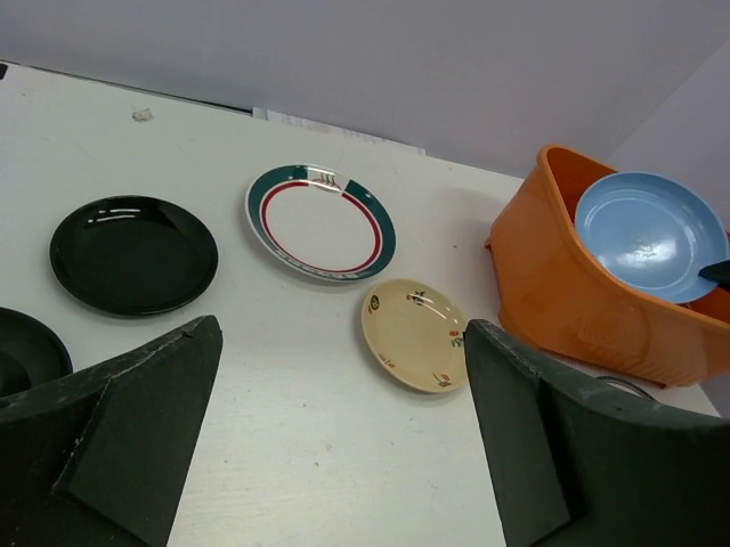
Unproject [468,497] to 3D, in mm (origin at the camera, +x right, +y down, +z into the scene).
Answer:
(110, 216, 436)

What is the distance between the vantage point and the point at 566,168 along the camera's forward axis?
0.653 meters

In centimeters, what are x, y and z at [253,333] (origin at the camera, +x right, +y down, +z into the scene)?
(-10.4, 5.6, 45.5)

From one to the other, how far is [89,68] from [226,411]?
52.6 centimetres

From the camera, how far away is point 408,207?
0.690 meters

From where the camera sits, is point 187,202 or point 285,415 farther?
point 187,202

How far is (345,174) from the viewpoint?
678 mm

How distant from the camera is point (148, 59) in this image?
62.1 cm

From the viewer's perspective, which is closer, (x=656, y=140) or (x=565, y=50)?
(x=565, y=50)

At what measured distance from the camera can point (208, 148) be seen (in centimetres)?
59.6

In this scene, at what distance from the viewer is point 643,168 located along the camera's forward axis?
0.879m

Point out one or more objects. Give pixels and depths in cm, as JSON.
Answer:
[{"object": "bin", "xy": [570, 296], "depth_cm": 50.9}, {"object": "black plate", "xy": [134, 253], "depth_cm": 44.9}]

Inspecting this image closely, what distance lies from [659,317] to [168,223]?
1.809ft

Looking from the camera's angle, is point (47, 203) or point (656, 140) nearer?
point (47, 203)

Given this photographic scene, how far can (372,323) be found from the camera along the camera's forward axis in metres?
0.515

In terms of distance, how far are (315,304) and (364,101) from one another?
41.1cm

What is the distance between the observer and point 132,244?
0.453m

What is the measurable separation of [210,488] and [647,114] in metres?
0.995
